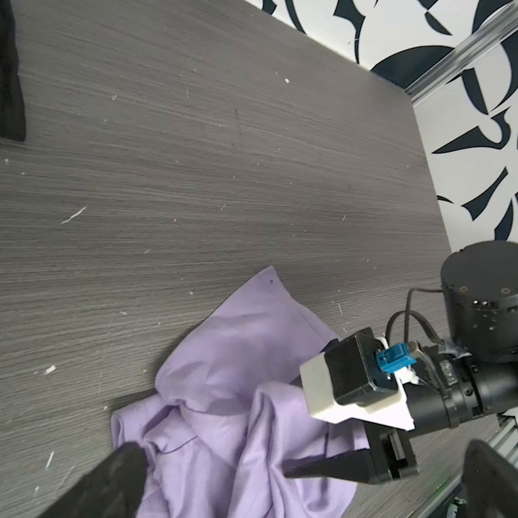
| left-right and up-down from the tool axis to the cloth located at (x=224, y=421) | 5.9 cm to the left, 13.1 cm down |
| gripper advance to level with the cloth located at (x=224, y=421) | 12.8 cm |
